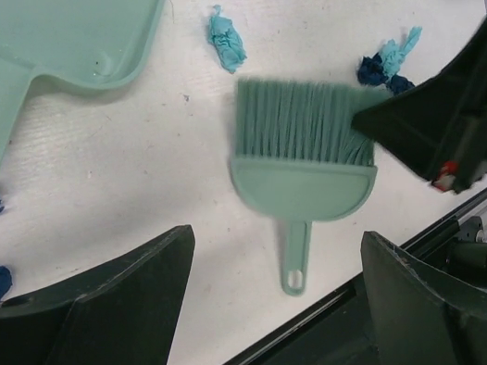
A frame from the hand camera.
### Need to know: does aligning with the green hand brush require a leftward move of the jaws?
No.

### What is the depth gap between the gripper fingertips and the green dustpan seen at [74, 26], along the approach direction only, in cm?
15.8 centimetres.

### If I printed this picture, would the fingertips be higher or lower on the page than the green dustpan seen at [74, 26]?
Lower.

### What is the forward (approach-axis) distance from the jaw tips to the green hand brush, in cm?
12.4 centimetres.

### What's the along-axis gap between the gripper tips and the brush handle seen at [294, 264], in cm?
8.7 centimetres.

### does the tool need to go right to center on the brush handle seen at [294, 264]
Yes.

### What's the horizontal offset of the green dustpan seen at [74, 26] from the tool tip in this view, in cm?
14.2 centimetres left.

